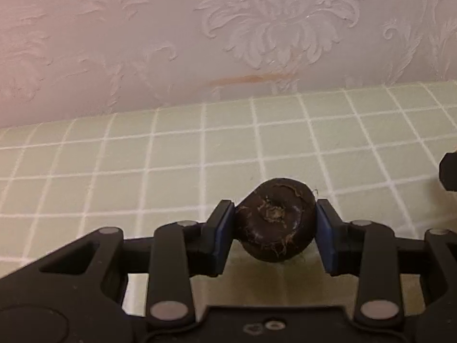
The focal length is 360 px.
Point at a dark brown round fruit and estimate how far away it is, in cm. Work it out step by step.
Location: (277, 227)
Edges: (245, 250), (311, 191)
Size in the image = sqrt((311 - 245)^2 + (250 - 191)^2) = 89 px
True size: about 3.6 cm
Distance = focal length * true size / size in the image = 360 * 3.6 / 89 = 14.6 cm
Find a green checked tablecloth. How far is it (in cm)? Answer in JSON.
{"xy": [188, 153], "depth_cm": 23.5}
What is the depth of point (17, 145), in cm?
24.0
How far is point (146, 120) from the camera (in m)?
0.265
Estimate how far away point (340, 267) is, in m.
0.103
